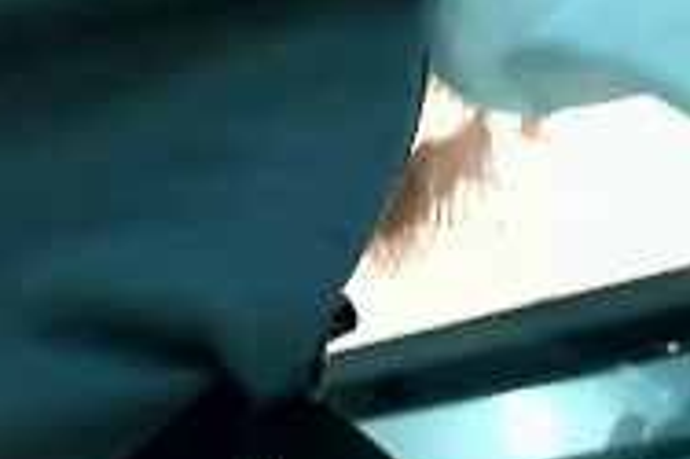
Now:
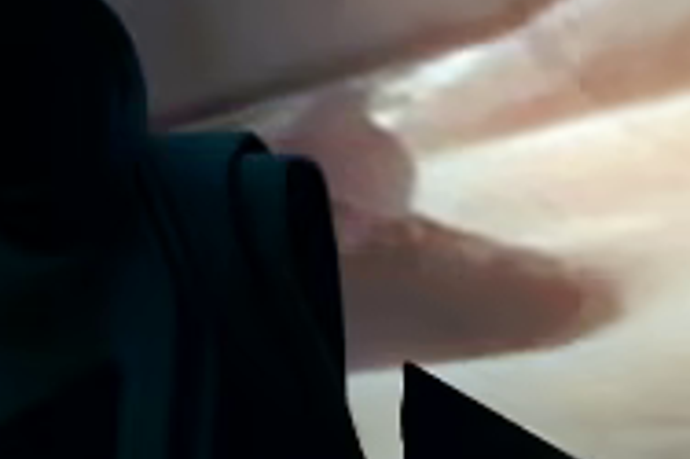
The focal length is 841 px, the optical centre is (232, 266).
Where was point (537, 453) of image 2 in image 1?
on the gripper
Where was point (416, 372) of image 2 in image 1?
on the gripper
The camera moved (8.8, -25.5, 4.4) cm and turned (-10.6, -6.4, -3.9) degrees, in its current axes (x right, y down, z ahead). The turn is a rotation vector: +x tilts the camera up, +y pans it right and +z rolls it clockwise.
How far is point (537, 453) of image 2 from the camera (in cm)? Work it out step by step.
Match in image 1: it moves with the camera, so can't triangulate
Depth ≈ 12.4 cm
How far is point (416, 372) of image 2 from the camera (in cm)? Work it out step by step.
Match in image 1: it moves with the camera, so can't triangulate
Depth ≈ 16.1 cm
